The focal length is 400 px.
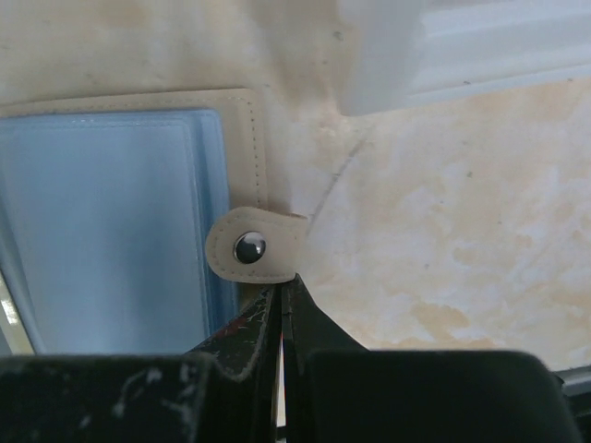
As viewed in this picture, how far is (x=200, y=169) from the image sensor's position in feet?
0.432

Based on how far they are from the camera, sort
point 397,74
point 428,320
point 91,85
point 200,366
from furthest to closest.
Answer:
point 428,320
point 91,85
point 397,74
point 200,366

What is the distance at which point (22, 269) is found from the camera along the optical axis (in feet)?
0.425

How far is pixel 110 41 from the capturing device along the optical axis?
0.380ft

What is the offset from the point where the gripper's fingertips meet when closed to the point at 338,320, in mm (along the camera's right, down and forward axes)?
(22, 19, 15)

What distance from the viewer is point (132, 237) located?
0.133m

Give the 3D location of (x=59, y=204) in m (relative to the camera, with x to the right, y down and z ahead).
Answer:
(-0.075, -0.005, 0.125)

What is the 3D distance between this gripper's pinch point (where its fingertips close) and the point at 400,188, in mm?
55

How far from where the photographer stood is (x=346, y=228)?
0.151 metres

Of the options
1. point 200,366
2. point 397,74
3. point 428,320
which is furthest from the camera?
point 428,320

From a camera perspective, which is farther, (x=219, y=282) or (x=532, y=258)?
(x=532, y=258)

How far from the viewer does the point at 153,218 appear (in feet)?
0.435

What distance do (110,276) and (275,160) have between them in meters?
0.069

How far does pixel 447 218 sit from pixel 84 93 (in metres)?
0.134

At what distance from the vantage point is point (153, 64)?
120mm

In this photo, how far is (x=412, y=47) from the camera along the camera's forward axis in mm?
88

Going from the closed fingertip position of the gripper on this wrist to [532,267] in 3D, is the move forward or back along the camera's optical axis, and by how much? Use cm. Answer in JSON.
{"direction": "forward", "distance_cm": 2.5}

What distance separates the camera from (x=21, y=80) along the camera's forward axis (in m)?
0.115

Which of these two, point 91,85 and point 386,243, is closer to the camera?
point 91,85

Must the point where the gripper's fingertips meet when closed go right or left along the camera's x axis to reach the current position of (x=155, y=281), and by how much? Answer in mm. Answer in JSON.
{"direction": "left", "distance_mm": 45}

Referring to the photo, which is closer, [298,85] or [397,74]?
[397,74]

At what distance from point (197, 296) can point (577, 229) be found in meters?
0.162

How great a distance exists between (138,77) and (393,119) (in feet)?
0.278

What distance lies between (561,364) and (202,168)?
199 mm

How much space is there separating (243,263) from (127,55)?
73mm

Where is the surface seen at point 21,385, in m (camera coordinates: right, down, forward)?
(-0.022, 0.013, 0.031)

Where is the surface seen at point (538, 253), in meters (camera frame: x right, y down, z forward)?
(0.106, 0.014, 0.172)
